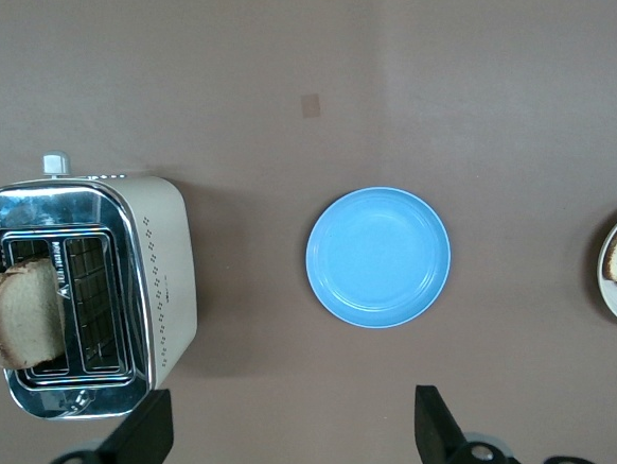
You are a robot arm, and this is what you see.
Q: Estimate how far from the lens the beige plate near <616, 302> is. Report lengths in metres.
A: roughly 0.575 meters
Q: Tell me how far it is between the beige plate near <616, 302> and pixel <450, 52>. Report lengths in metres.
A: roughly 0.429 meters
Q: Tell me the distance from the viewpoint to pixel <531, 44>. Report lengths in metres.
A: roughly 0.534 meters
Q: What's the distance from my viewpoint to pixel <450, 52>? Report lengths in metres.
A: roughly 0.537 meters
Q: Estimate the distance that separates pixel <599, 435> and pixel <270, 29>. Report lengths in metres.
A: roughly 0.781 meters
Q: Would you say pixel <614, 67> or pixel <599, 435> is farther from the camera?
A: pixel <599, 435>
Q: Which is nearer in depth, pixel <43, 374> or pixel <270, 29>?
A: pixel <43, 374>
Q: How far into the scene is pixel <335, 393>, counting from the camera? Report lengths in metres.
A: roughly 0.617 meters
